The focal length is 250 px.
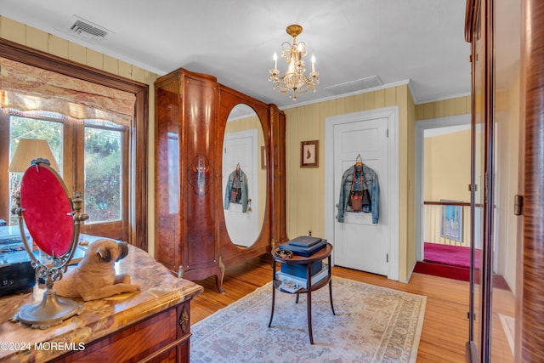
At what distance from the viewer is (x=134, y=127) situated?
2672 millimetres

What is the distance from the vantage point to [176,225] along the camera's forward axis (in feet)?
8.38

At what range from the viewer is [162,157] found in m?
2.71

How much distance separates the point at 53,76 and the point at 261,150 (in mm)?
2295

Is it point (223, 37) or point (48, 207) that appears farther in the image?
point (223, 37)

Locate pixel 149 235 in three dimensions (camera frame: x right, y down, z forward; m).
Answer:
(-1.33, 0.58, 2.75)

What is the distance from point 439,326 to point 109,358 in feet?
8.17

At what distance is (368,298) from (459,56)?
2.56 meters

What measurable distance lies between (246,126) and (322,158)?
1.22m

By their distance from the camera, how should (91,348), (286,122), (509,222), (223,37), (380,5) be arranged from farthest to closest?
1. (286,122)
2. (223,37)
3. (380,5)
4. (91,348)
5. (509,222)

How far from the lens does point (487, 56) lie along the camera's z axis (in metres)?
0.83

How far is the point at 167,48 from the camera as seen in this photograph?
2.38 m

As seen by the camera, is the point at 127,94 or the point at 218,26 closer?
the point at 218,26

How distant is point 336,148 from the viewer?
3.65 m

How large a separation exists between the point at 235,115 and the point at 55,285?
2.66 m

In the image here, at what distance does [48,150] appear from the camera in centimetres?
184

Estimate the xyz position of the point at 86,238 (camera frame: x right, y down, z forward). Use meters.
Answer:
(-1.13, 0.35, 1.55)

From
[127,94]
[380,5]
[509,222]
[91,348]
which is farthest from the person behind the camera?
[127,94]

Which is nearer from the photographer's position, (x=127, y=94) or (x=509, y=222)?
(x=509, y=222)

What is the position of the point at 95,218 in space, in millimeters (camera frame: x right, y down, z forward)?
(-1693, 351, 2443)

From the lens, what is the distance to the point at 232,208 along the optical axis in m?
3.17

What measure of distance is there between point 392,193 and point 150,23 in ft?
10.1

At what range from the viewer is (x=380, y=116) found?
10.7 ft
